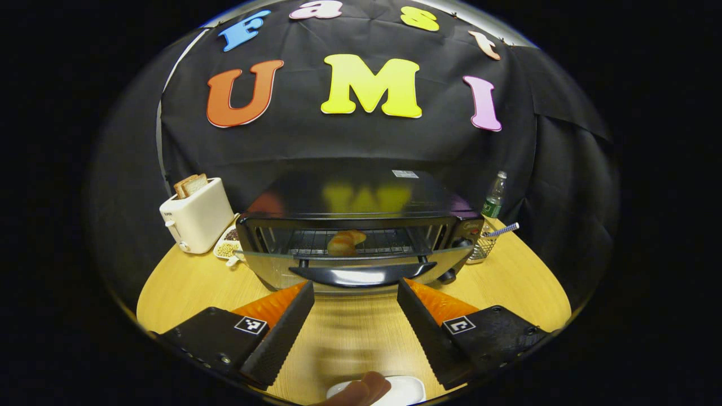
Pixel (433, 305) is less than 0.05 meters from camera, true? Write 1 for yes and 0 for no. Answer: 0
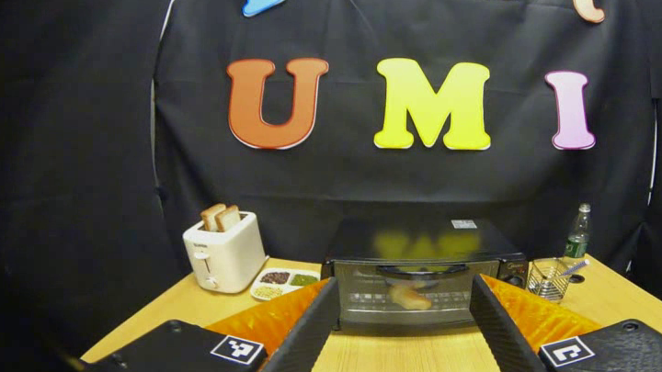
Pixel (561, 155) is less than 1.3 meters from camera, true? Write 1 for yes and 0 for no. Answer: 1
